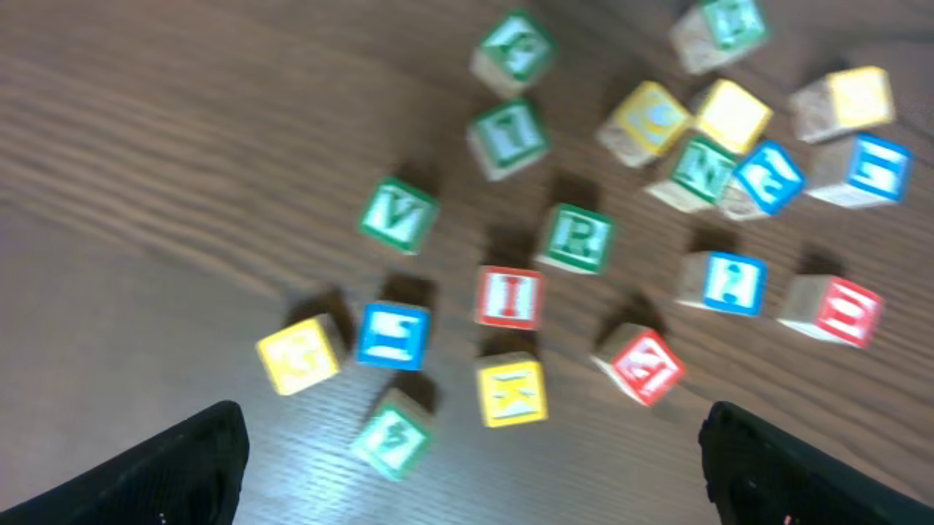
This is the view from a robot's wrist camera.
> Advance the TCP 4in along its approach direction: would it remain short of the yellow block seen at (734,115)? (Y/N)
Y.
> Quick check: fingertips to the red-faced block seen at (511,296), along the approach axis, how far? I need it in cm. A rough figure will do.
~14cm.
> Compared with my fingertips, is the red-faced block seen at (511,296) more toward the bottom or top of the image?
Top.
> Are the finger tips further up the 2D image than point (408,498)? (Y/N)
Y.
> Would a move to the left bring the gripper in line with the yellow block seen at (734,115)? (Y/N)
N.
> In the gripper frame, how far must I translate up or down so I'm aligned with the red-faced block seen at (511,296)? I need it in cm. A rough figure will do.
Down: 5cm.
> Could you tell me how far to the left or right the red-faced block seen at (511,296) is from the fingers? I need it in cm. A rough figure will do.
Right: 2cm.
